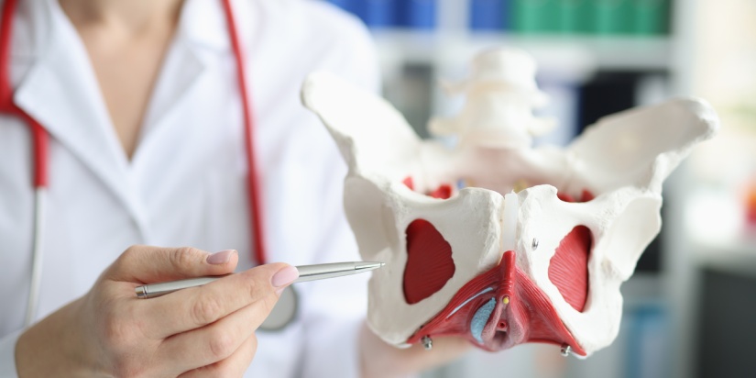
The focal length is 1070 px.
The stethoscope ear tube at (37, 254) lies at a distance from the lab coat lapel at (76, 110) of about 12.2 cm.
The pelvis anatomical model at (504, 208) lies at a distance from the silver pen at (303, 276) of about 11.8 cm.
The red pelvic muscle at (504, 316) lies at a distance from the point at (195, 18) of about 41.8 cm.
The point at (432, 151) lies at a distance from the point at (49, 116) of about 31.6 cm.
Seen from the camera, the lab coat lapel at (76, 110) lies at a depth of 83.2 cm.
